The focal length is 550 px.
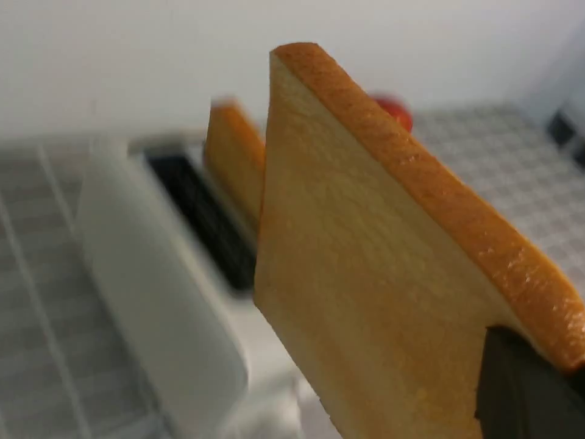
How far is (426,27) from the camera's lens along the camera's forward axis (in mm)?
667

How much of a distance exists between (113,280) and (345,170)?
0.983ft

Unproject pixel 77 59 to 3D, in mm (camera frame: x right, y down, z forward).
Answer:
(-190, -141, 501)

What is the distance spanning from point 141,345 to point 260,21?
1.094ft

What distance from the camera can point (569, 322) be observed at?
0.300 ft

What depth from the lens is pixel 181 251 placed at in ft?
1.025

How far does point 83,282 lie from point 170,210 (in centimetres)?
15.3

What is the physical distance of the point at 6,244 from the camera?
17.14 inches

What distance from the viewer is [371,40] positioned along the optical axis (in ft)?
2.117

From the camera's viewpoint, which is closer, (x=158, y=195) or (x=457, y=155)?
(x=158, y=195)

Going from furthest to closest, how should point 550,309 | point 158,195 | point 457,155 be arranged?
point 457,155 > point 158,195 > point 550,309

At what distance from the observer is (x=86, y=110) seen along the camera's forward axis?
0.547m

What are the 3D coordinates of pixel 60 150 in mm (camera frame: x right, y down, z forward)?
(-209, -62, 512)

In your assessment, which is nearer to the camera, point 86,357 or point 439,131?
point 86,357

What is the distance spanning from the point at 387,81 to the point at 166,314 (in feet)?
1.654

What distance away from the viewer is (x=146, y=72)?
1.793ft

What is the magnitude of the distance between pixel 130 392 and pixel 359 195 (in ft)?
1.089

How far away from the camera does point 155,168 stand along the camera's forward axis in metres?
0.341

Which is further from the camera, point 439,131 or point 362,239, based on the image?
point 439,131

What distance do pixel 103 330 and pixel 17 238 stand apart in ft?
0.334

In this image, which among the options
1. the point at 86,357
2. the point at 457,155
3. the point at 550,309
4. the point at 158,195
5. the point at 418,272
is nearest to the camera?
the point at 550,309

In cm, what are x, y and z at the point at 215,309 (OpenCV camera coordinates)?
(-4.1, 4.8, 29.6)

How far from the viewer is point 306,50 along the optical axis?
5.80 inches
